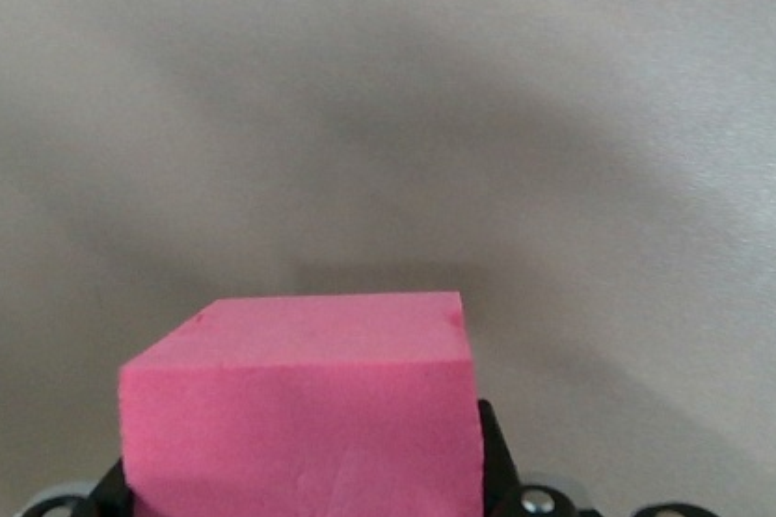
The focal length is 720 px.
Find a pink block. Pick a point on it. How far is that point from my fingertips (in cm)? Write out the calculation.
Where the fingertips would meet: at (325, 430), depth ≈ 16.4 cm
Pink block: at (304, 454), depth ≈ 11.2 cm
Forward = object depth - fingertip depth = 11.2 - 16.4 = -5.2 cm
Right of the fingertips ≈ 0.0 cm
Down from the fingertips ≈ -1.5 cm
Distance = √(forward² + right² + down²) = √((-5.2)² + 0.0² + (-1.5)²) = 5.4 cm
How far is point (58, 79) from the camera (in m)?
0.271
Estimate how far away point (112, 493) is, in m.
0.118
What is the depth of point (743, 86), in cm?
20.0
